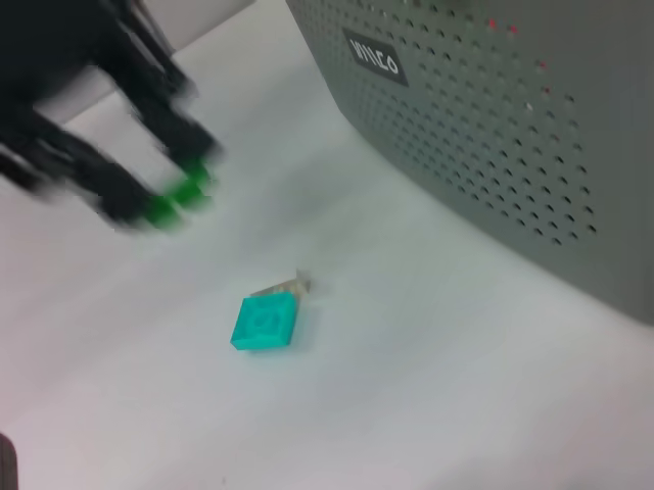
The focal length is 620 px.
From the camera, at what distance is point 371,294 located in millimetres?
344

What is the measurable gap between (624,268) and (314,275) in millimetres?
181

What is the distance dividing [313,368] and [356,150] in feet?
0.57

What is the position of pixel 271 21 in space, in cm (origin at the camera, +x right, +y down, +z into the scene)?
(-6.4, -23.7, 65.0)

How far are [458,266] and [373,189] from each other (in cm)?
9.5

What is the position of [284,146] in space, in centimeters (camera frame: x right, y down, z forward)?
(-3.8, -7.9, 47.9)

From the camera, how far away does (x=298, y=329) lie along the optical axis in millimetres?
350

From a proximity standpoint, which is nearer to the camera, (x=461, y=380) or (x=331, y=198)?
(x=461, y=380)

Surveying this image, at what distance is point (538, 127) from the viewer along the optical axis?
22.2cm

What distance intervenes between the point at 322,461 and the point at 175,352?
133 mm

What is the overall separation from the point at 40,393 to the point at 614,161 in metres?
0.37

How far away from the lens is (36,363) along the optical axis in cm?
42.9

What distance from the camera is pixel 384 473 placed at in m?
0.27

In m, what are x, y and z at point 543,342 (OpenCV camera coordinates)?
(0.095, 0.043, 0.283)

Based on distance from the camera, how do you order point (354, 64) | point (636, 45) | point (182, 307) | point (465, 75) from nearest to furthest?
point (636, 45) < point (465, 75) < point (354, 64) < point (182, 307)

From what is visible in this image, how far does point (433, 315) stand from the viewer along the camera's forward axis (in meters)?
0.32

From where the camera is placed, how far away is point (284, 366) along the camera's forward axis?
336 millimetres

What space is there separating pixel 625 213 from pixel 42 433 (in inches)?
13.66

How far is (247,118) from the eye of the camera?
0.53 meters

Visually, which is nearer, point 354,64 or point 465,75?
point 465,75

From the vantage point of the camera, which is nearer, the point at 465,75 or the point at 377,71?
the point at 465,75

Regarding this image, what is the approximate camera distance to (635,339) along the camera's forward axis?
0.27m

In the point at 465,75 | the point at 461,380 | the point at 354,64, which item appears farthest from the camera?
the point at 354,64
